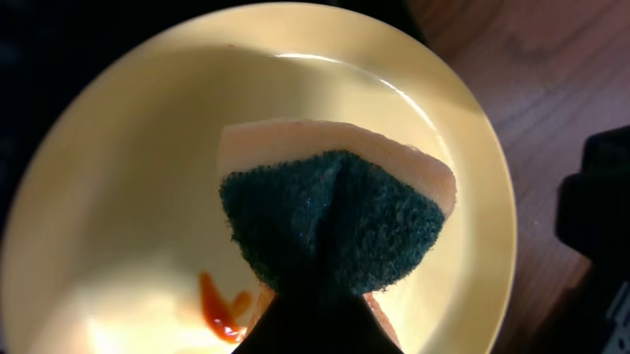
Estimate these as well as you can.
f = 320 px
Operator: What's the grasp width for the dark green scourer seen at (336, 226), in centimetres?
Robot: Close to 3.2 cm.
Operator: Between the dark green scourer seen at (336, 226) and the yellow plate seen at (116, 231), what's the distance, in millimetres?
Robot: About 88 mm apart.
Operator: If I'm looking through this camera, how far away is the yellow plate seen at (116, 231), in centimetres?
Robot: Somewhere near 11.5 cm.
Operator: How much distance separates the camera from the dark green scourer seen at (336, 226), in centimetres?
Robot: Approximately 7.4 cm.
